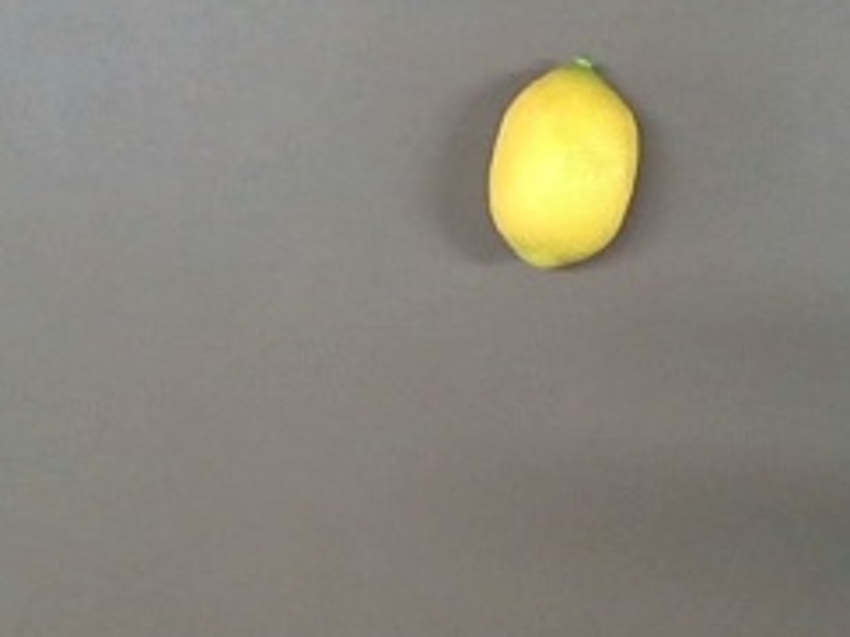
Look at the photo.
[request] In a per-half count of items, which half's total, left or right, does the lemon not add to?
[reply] Left
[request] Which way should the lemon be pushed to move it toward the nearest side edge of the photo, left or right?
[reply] Right
